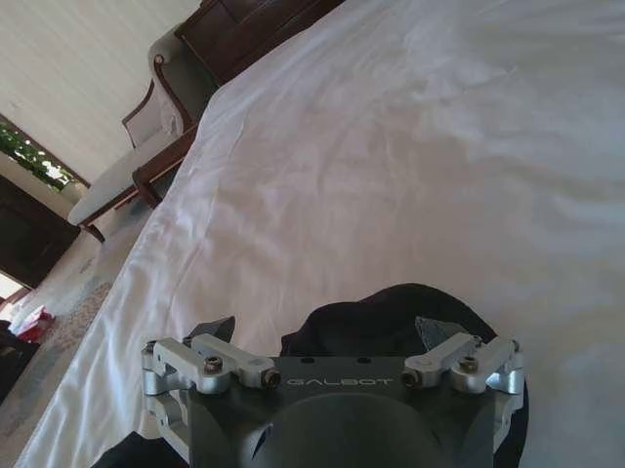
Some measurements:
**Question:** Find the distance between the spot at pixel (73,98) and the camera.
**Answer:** 339.2 cm

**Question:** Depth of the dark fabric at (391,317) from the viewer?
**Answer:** 28.1 cm

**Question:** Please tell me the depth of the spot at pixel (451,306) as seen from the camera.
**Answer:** 25.5 cm

